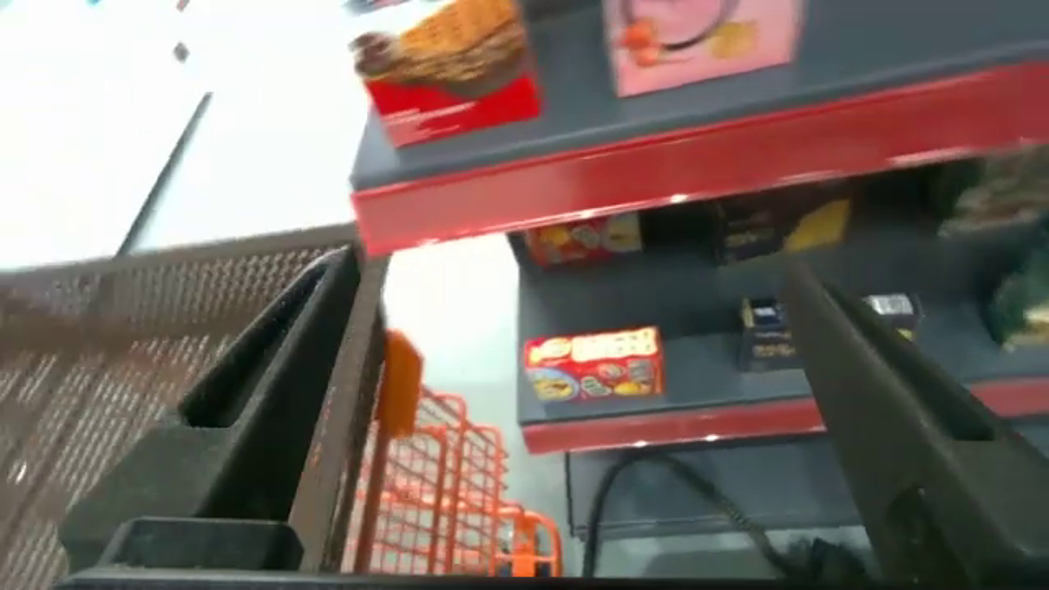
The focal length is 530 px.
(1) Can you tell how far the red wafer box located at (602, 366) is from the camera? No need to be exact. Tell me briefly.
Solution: That's 0.62 m.
